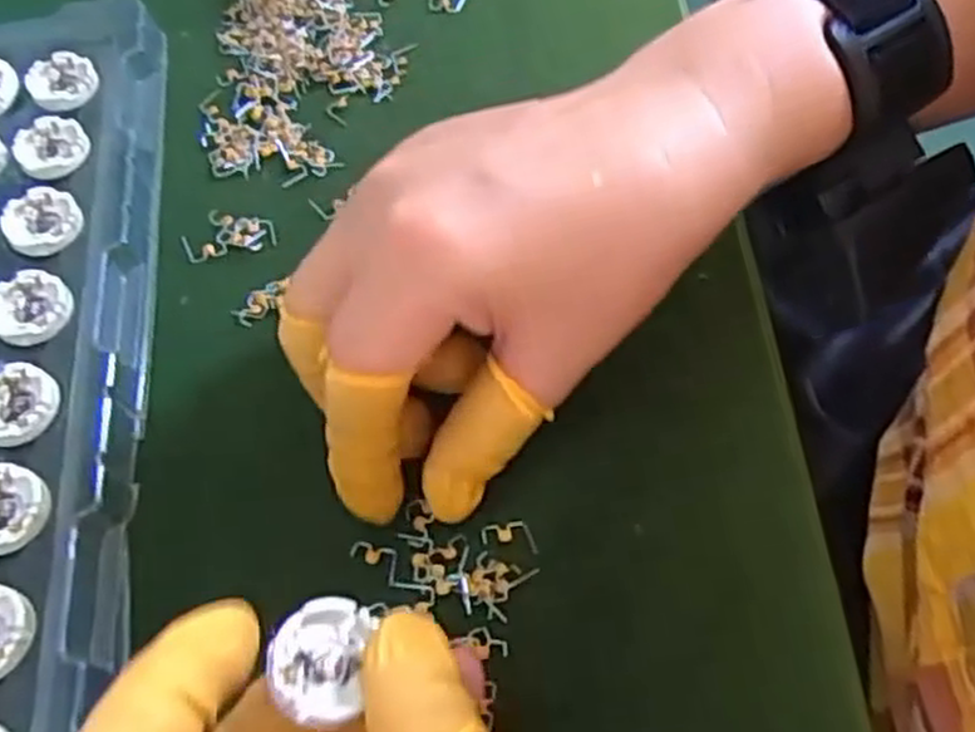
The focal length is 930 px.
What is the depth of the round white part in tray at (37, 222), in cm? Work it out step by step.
Edge pixels: (0, 222), (84, 222)
Actual size ~ 2.7 cm
Apparent size = 84 - 0 = 84 px
Distance from the camera = focal length * actual size / apparent size = 930 * 2.7 / 84 = 29.9 cm
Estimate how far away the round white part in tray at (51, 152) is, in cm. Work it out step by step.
Edge pixels: (11, 148), (91, 148)
Actual size ~ 2.7 cm
Apparent size = 91 - 11 = 80 px
Distance from the camera = focal length * actual size / apparent size = 930 * 2.7 / 80 = 31.4 cm
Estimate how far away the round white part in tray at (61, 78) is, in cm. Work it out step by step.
Edge pixels: (23, 81), (99, 81)
Actual size ~ 2.7 cm
Apparent size = 99 - 23 = 76 px
Distance from the camera = focal length * actual size / apparent size = 930 * 2.7 / 76 = 33.0 cm
